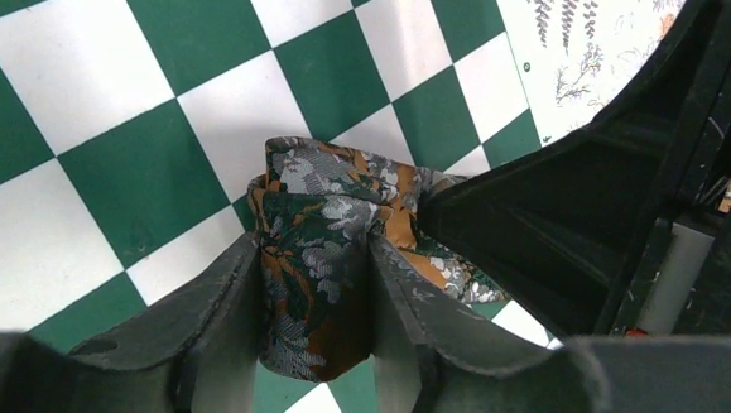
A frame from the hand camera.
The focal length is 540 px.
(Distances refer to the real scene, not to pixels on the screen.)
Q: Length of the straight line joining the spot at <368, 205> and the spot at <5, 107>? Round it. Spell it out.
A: Four inches
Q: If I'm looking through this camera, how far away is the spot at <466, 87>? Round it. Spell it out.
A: Nine inches
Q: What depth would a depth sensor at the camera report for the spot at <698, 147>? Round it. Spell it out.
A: Five inches
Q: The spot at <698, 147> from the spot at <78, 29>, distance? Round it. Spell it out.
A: Six inches
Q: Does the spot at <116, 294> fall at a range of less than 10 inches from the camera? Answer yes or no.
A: Yes
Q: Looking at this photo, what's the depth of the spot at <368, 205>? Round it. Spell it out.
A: Five inches
